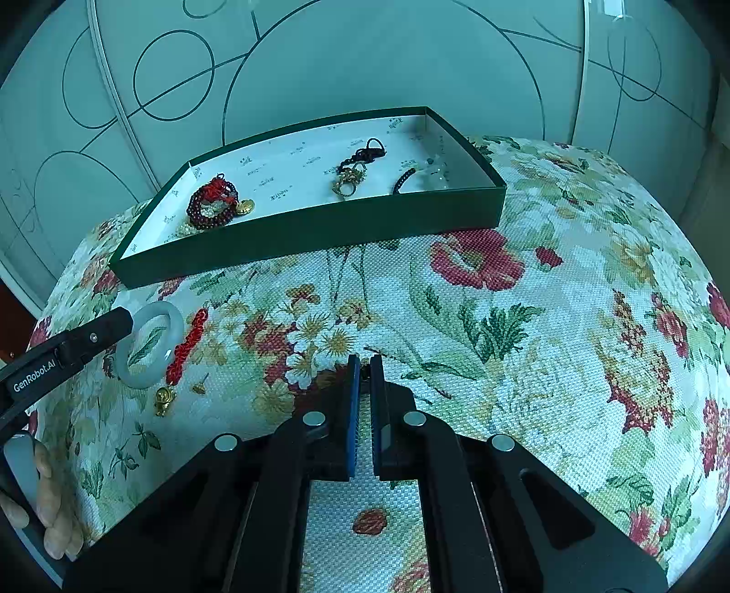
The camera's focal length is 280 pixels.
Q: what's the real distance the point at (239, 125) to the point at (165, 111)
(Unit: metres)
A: 0.135 metres
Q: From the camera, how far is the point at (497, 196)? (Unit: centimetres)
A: 16.2 centimetres
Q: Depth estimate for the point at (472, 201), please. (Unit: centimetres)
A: 16.5 centimetres
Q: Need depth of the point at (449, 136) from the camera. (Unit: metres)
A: 0.239 metres
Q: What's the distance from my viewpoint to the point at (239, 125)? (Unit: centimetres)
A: 32.2 centimetres
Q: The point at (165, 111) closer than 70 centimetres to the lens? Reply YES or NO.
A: YES
